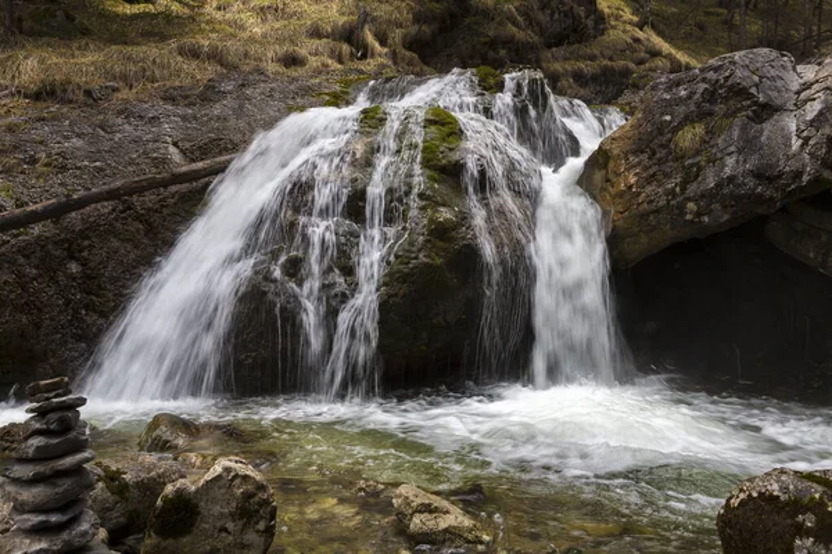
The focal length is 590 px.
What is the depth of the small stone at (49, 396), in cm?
318.1
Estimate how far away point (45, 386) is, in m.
3.19
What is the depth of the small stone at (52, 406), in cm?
321.3
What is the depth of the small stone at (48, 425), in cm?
321.5
